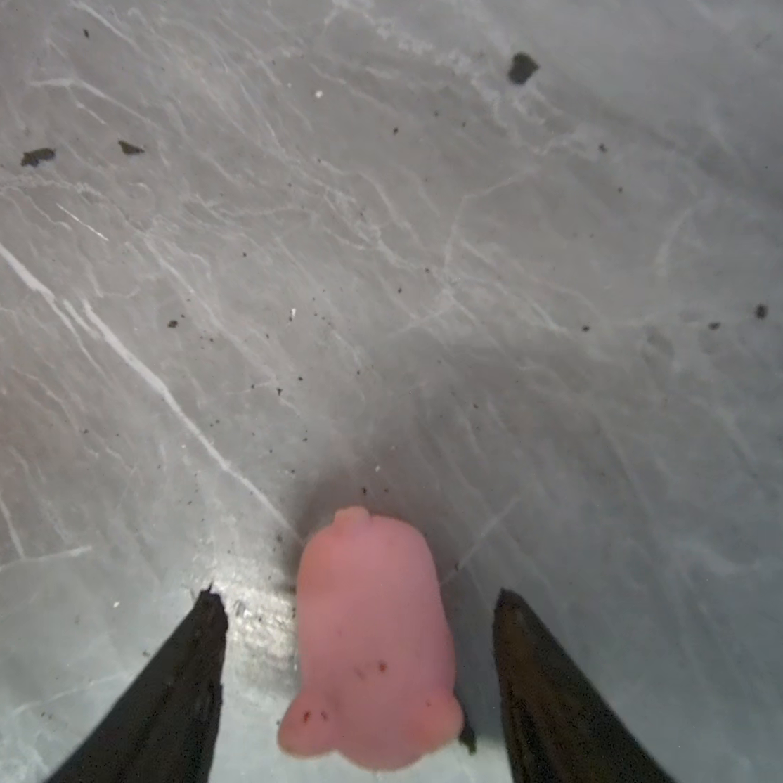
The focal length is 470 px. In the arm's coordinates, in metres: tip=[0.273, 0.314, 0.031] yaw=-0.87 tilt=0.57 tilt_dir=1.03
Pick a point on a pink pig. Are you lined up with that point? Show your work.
Pink pig: pixel (372, 708)
Where the gripper would land: (354, 618)
Offset right in the image ≈ 0.005 m
Offset up in the image ≈ -0.012 m
Image right, in the arm's axes = (cos(yaw), sin(yaw)) = (cos(-0.87), sin(-0.87)) = (0.645, -0.764)
Image up, in the arm's axes = (-sin(yaw), cos(yaw)) = (0.764, 0.645)
Move = offset right × image right + offset up × image up = 0.005 × (0.645, -0.764) + (-0.012) × (0.764, 0.645) = (-0.006, -0.012) m
Target = tip + move = (0.273, 0.314) + (-0.006, -0.012) = (0.267, 0.302) m
Distance to move = √((-0.006)² + (-0.012)²) = 0.013 m
Lined up (within 0.02 m)? 0.013 < 0.02, so yes
